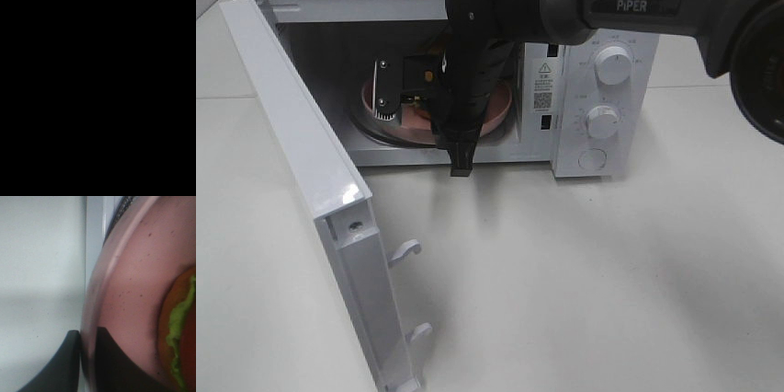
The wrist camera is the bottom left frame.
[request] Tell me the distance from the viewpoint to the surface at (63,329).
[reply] 213 mm
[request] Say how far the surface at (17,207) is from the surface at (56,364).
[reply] 135 mm
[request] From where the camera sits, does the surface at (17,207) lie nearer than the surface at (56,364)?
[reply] No
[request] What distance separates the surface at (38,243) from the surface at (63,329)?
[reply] 70 mm
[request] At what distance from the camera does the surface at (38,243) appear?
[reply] 196 mm
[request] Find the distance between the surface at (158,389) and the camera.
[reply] 78 mm
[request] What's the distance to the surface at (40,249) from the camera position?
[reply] 197 mm
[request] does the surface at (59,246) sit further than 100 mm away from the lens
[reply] Yes
